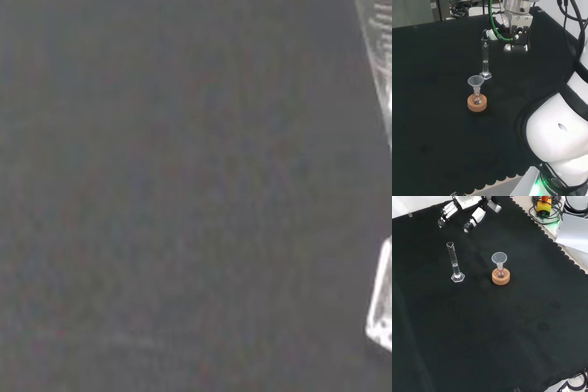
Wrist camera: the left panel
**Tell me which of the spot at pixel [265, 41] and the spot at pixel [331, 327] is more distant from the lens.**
The spot at pixel [265, 41] lies farther out.

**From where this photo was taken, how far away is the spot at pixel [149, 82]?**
Estimated at 0.434 m.

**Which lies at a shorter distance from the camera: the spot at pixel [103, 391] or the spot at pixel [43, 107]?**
That's the spot at pixel [103, 391].

